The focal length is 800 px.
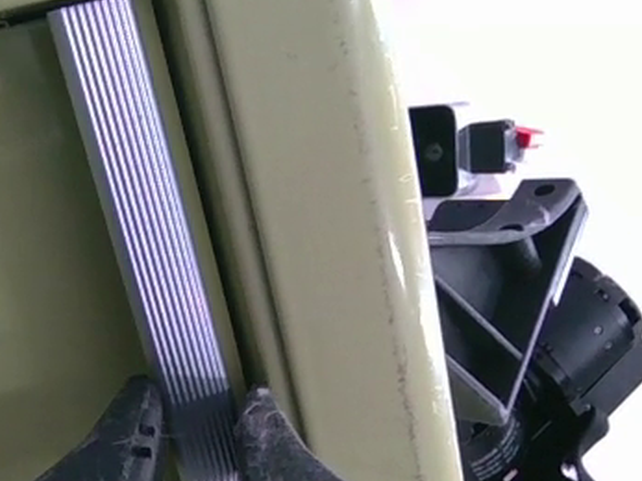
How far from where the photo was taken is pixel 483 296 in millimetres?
284

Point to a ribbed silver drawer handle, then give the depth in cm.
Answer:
[137,198], 12.7 cm

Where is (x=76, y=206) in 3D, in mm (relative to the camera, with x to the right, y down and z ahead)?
(-41, -6, 130)

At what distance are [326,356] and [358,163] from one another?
34mm

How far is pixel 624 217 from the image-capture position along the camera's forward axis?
2.367 feet

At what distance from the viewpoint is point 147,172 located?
12.7cm

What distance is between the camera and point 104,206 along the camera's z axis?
0.413 ft

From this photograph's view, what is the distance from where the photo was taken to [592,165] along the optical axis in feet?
2.311

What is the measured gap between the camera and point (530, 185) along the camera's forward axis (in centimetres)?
31.7

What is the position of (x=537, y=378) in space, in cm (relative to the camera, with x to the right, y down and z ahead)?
(9.8, 6.4, 38.0)

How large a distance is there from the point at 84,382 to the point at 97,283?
1.9 centimetres

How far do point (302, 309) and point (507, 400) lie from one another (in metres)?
0.149

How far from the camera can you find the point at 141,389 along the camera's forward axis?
12.9 cm

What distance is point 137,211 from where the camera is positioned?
128 millimetres

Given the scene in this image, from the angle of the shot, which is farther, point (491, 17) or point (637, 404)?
point (637, 404)

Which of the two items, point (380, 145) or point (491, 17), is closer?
point (380, 145)
